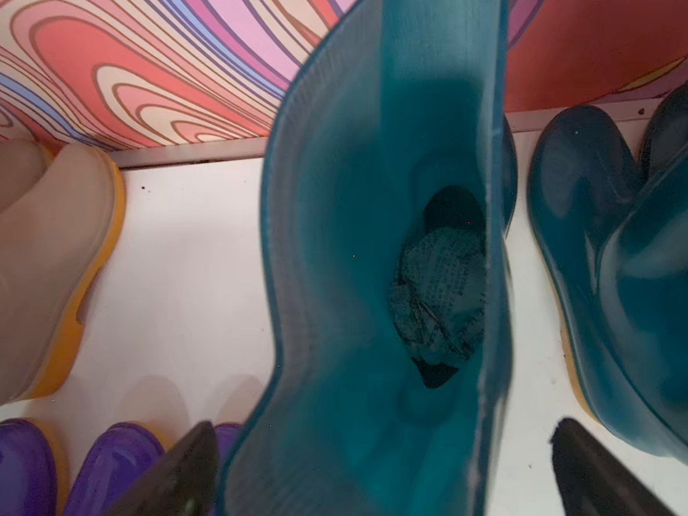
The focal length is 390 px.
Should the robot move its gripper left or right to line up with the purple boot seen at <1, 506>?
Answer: Left
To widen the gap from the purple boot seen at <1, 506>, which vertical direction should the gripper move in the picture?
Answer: Up
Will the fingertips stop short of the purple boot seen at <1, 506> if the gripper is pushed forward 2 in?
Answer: Yes
